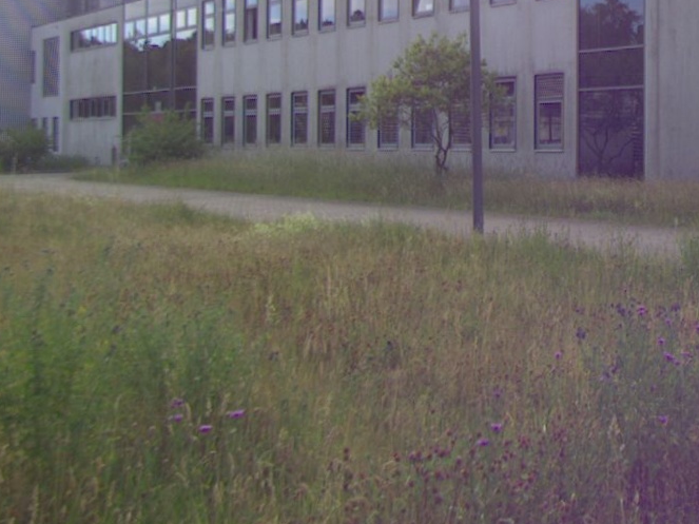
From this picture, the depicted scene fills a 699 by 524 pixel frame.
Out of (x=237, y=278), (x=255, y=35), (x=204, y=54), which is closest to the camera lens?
(x=237, y=278)

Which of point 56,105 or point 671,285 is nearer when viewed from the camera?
point 671,285

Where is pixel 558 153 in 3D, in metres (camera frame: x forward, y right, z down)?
(26.97, 5.44, -2.68)

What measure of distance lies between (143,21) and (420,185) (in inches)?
1110

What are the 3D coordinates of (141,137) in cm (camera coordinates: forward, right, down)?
(4020, -748, -448)

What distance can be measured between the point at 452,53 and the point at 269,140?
51.3 ft

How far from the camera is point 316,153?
1232 inches

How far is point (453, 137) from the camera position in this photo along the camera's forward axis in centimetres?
3071

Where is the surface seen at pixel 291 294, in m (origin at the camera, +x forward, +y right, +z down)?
(8.31, -0.41, 0.23)

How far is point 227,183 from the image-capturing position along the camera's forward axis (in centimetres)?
3156

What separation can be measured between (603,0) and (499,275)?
19.1m

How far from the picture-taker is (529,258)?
10.0 meters

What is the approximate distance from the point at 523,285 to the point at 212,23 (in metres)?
37.1

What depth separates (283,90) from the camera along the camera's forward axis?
129ft

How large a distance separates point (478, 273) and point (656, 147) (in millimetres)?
15817

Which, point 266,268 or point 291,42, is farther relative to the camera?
point 291,42

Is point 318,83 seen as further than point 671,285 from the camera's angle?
Yes

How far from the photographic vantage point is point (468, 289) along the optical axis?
8.89 m

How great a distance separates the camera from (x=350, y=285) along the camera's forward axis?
9366 mm

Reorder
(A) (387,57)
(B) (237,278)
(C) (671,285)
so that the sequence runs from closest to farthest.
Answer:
(C) (671,285)
(B) (237,278)
(A) (387,57)

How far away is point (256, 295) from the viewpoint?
314 inches

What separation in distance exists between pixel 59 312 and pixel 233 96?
117ft

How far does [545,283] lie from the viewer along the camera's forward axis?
9.04 meters
